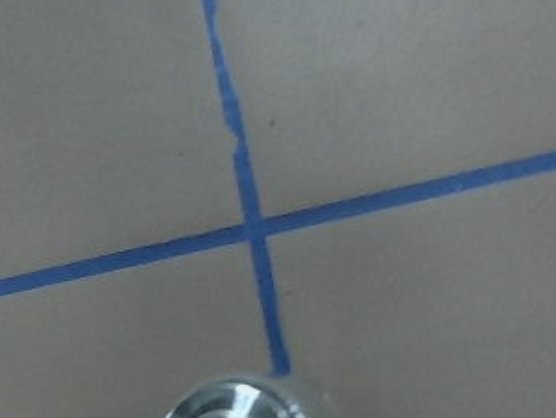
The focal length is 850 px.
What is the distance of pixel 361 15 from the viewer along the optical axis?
494mm

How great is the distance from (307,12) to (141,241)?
163mm

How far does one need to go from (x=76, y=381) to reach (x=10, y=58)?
19.8 centimetres

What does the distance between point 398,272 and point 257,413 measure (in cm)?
17.1

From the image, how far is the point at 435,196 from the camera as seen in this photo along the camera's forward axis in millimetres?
471

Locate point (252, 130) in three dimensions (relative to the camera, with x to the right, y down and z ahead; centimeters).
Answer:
(-1.5, -4.5, 48.8)

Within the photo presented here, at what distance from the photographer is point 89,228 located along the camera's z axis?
487mm

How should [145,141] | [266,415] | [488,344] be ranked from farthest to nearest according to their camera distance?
[145,141] > [488,344] > [266,415]

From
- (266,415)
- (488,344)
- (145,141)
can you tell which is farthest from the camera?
(145,141)

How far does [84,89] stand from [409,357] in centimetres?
24.2

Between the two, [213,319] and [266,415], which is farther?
[213,319]

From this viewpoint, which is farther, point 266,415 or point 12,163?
point 12,163

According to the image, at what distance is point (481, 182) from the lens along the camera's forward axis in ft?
1.54

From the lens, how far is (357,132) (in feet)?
1.58

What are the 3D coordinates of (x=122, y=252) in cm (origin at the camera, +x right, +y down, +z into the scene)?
(-8.9, 2.5, 48.3)

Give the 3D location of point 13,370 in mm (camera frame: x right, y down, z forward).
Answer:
(-151, 92, 476)

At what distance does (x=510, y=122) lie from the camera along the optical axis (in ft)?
1.56

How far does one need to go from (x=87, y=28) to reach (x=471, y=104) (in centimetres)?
22.8

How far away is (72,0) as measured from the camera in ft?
1.68

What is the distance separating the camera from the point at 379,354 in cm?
45.9

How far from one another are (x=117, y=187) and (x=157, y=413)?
130 mm

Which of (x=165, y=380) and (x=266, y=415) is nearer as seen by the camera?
(x=266, y=415)

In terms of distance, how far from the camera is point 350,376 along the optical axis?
1.504ft
